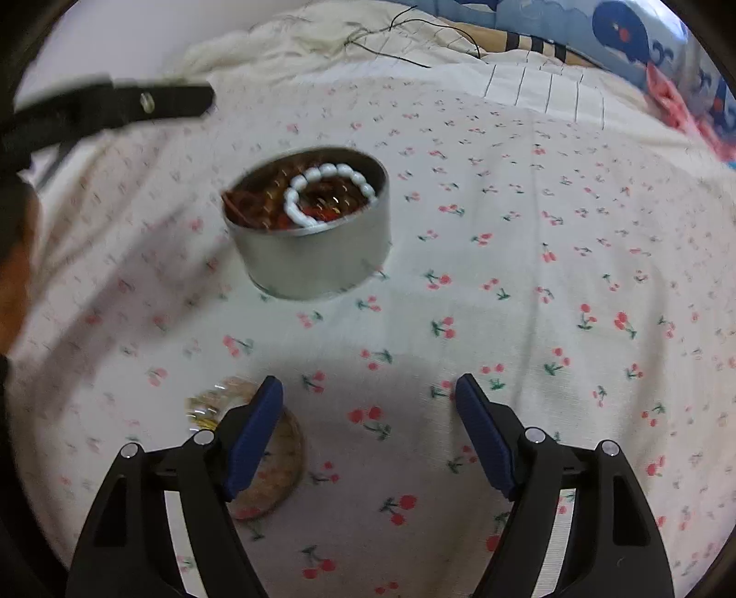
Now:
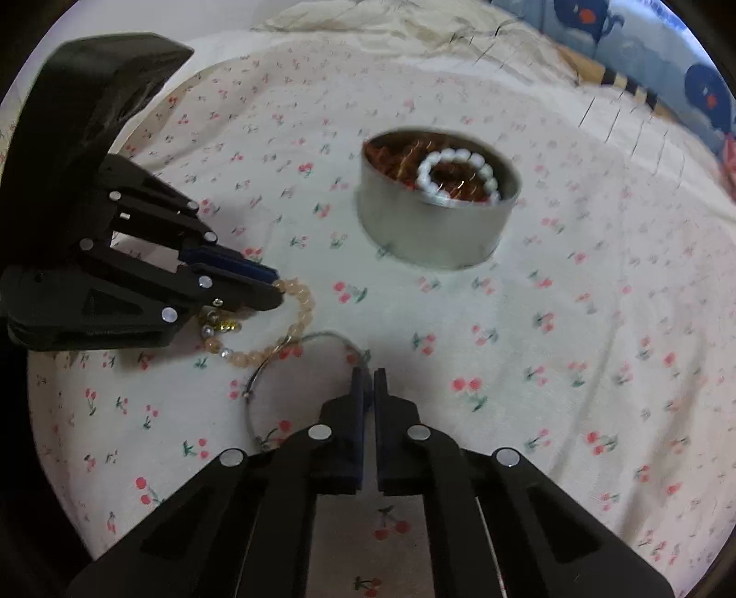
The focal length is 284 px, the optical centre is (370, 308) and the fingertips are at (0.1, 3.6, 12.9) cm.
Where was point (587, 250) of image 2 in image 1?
[494, 228]
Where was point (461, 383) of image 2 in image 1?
[358, 415]
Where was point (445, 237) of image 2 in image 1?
[319, 264]
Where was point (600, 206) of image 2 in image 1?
[507, 174]
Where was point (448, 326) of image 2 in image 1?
[335, 359]
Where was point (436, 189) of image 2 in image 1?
[303, 216]
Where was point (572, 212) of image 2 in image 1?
[473, 191]
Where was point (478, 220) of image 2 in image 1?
[351, 235]
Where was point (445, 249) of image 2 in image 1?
[324, 277]
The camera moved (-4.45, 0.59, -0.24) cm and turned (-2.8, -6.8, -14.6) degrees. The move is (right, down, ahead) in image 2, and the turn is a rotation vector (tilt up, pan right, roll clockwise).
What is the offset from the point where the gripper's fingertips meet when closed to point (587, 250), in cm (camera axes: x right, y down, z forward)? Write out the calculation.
In image 1: (494, 228)
Lens distortion: too large to triangulate
Estimated depth ≈ 15.4 cm
Right of the camera ≈ 15.4 cm
Down from the camera ≈ -4.1 cm
From the fingertips = (right, down, depth) - fingertips = (15.4, -4.1, 15.4) - (0.1, 3.6, 12.9) = (15.3, -7.7, 2.5) cm
Between the fingers? no
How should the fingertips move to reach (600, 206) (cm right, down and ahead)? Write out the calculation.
In image 1: (507, 174)
Lens distortion: too large to triangulate
Estimated depth ≈ 18.0 cm
Right of the camera ≈ 20.9 cm
Down from the camera ≈ -9.2 cm
From the fingertips = (right, down, depth) - fingertips = (20.9, -9.2, 18.0) - (0.1, 3.6, 12.9) = (20.8, -12.8, 5.1) cm
Between the fingers? no
